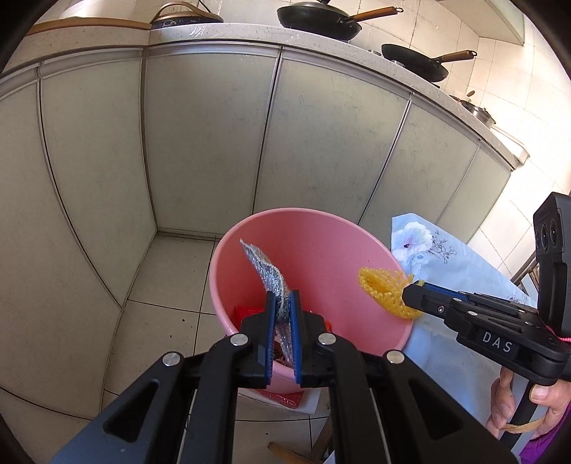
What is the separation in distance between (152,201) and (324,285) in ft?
2.207

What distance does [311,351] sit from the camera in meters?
0.074

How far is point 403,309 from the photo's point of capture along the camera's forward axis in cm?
16.3

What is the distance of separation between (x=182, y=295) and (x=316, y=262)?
1.701 ft

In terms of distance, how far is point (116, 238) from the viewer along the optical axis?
1.564 ft

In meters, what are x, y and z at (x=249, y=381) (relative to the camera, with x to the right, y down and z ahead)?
(-0.012, 0.049, 0.065)

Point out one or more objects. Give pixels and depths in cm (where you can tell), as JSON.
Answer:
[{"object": "pink bucket", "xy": [321, 250], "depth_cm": 32.1}, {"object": "speckled counter", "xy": [221, 30]}, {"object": "floral cloth", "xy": [445, 264], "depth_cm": 27.8}]

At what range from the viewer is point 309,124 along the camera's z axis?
545 mm

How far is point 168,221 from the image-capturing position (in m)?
0.757

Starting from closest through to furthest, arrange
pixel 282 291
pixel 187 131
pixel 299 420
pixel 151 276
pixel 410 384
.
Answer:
pixel 410 384 → pixel 282 291 → pixel 299 420 → pixel 187 131 → pixel 151 276

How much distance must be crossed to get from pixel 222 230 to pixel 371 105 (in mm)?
660

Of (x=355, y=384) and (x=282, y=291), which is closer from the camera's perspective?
(x=355, y=384)

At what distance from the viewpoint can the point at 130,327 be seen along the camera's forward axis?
1.711ft

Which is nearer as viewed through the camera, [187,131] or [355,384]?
[355,384]

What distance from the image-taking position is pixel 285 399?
12.00 inches

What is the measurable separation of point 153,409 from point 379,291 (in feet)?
0.590

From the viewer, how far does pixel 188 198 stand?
69.5 cm

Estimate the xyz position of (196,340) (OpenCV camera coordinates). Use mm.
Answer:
(-257, 292, 568)
